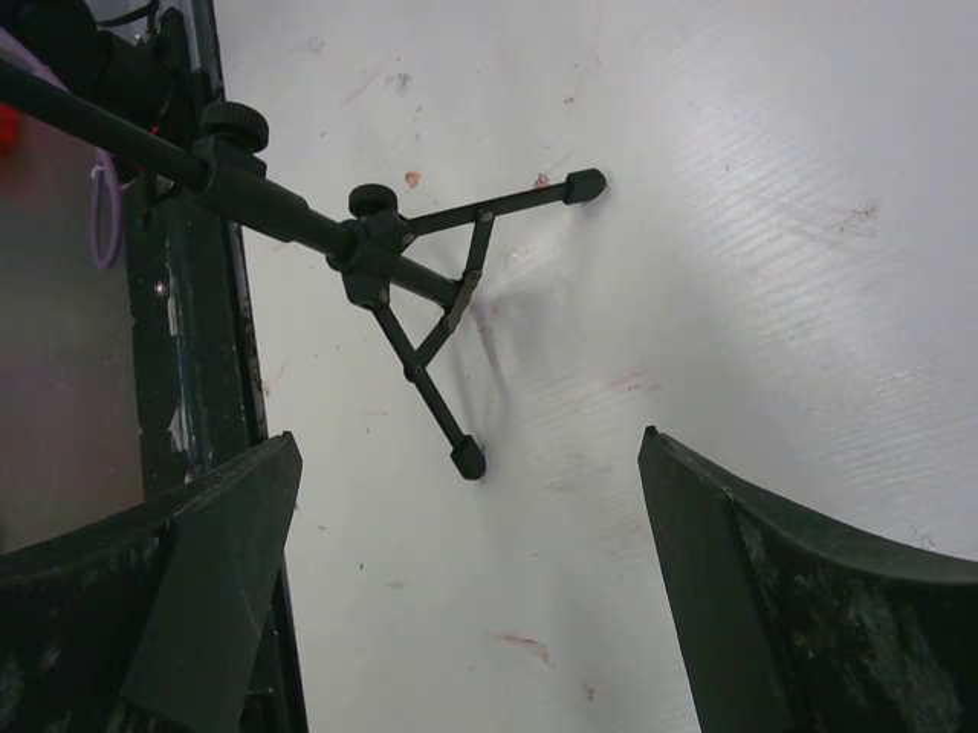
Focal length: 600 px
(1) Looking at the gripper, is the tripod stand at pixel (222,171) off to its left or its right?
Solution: Left
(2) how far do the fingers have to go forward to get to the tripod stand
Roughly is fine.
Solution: 9 cm
